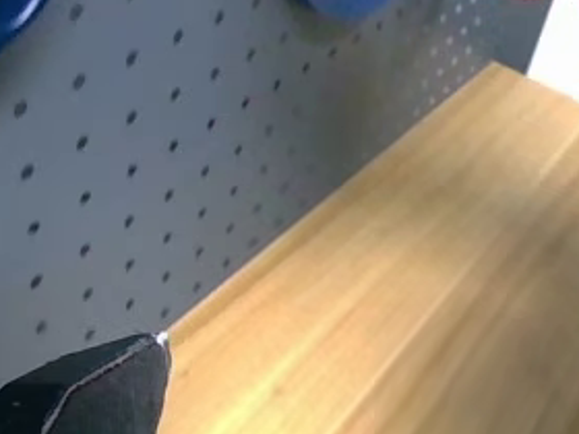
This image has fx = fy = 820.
Relative to the camera, point 36,335 sits at a depth of thirty-two centimetres.
Of the pair point 139,426 and point 94,240, the one farther out is point 94,240.
The scene depth at point 255,277 is forty-five centimetres.
The range from the camera to point 220,401 is thirty-eight centimetres.
The distance between the lens and point 319,414 is thirty-eight centimetres.
The camera is separated from point 429,176 by fifty-five centimetres.
distance from point 94,240 to point 220,401 is roughly ten centimetres
Taking depth into account, point 319,414 and point 255,277 are nine centimetres apart.
